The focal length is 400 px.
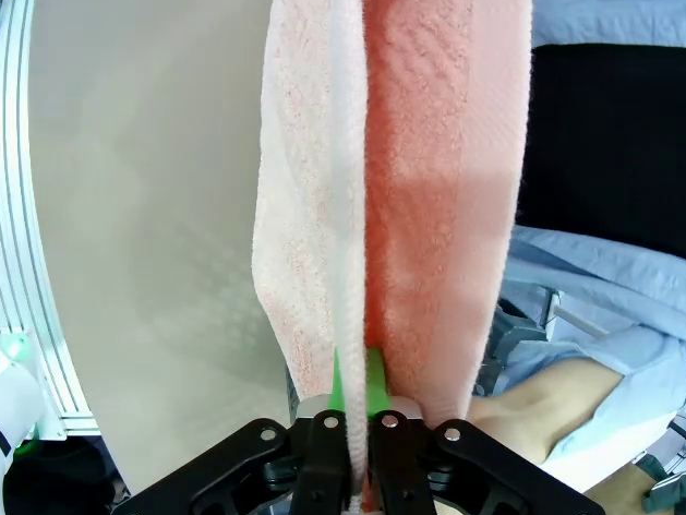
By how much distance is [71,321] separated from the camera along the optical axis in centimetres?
41.8

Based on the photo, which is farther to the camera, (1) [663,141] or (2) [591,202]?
(2) [591,202]

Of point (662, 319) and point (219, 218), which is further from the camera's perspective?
point (219, 218)

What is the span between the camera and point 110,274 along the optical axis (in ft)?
1.381

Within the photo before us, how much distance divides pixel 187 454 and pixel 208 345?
198mm

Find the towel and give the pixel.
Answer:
(398, 191)

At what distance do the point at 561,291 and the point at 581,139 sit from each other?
0.176 metres

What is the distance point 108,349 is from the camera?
1.450 feet

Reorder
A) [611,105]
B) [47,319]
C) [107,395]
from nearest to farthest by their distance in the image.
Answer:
[611,105] < [107,395] < [47,319]

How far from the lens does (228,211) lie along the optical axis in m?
0.442

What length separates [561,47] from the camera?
1.181ft

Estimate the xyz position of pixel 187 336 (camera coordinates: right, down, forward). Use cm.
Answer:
(-19.8, 10.0, 46.8)

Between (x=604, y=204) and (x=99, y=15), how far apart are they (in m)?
0.603

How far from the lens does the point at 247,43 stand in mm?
394

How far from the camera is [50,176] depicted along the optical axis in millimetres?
368

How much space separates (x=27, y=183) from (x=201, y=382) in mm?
422

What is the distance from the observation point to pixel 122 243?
416 mm

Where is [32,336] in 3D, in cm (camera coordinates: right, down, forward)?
(-54.7, 13.6, 53.1)
